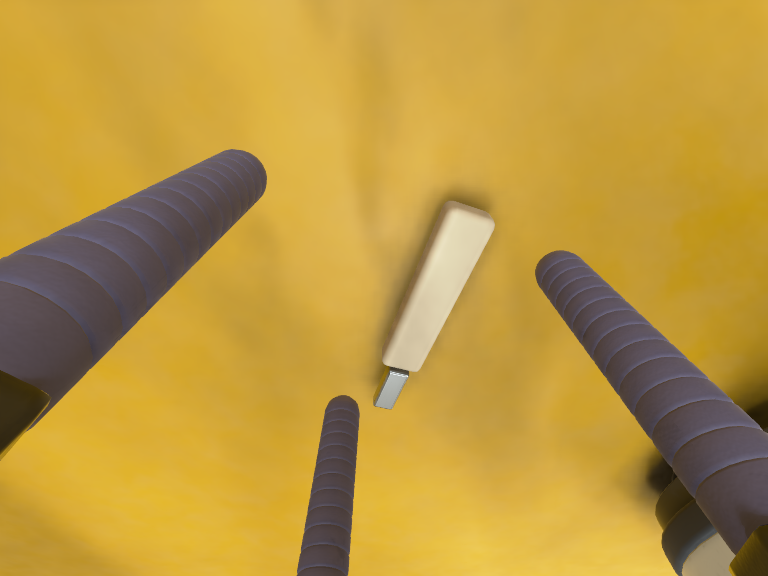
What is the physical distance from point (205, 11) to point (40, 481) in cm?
58.0

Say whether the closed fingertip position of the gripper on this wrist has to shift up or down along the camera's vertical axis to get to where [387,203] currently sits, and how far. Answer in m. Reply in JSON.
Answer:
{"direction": "up", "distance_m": 0.063}

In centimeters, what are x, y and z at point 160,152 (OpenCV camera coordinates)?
(-14.7, -8.9, 22.6)

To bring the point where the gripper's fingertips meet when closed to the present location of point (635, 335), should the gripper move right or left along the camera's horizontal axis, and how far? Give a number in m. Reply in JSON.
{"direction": "right", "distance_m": 0.062}

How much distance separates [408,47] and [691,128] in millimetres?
186

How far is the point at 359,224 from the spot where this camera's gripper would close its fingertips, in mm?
124

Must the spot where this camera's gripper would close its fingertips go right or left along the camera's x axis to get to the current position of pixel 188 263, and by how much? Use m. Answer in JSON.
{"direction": "left", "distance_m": 0.037}

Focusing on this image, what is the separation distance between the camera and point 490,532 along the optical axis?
51.5 centimetres

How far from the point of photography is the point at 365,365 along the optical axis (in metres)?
0.33

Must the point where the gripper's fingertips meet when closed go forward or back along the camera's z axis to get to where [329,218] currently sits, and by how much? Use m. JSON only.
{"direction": "forward", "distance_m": 0.110}

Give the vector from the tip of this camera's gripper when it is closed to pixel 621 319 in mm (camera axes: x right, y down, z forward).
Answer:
(62, 6, -52)

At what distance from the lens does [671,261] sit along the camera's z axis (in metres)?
0.27

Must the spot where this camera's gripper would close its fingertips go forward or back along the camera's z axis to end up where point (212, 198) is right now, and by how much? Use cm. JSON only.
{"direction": "back", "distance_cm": 6.4}

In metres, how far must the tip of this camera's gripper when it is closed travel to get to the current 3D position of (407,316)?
0.13

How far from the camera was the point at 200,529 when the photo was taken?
508mm

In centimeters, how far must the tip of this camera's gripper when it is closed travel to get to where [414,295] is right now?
12.1

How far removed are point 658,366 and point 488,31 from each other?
198 millimetres

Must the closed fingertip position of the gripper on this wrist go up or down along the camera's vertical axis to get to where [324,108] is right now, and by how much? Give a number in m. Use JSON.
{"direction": "up", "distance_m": 0.113}

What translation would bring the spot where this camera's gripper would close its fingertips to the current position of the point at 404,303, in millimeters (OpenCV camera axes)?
(17, 10, 132)

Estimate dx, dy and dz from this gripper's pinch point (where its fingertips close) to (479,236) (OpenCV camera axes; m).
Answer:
(0.065, -0.037, 0.091)
